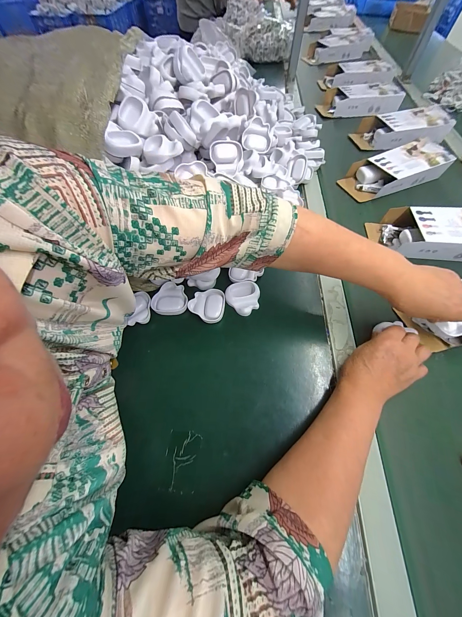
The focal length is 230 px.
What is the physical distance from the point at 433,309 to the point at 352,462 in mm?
208

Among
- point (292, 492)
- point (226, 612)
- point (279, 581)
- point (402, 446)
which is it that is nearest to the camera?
point (226, 612)

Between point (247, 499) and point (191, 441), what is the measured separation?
0.099m

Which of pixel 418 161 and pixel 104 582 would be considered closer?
pixel 104 582

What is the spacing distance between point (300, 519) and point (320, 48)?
4.919 ft

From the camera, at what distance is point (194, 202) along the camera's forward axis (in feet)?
0.778

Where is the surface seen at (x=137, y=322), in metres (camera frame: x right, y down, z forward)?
(-0.161, 0.024, 0.389)

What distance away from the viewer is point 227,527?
22.5 centimetres

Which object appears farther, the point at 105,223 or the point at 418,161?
the point at 418,161

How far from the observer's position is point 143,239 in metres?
0.221

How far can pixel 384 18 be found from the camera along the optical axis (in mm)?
1223

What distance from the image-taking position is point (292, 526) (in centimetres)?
21.0

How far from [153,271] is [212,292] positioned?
0.143 metres

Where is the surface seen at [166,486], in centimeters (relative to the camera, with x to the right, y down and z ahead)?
(-8.2, 22.4, 28.5)

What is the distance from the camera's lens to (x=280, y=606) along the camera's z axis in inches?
6.85

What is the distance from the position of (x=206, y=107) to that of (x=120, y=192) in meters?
0.361

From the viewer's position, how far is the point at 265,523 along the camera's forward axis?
0.706 ft

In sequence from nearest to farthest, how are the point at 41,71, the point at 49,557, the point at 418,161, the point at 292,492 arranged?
the point at 49,557, the point at 292,492, the point at 41,71, the point at 418,161

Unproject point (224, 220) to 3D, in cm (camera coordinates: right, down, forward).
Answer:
(-0.7, -9.7, 24.9)

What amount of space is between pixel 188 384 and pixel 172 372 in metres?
0.034

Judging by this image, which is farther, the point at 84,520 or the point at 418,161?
the point at 418,161

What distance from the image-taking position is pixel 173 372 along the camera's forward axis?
0.363 metres

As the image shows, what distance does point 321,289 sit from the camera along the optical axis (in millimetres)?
422
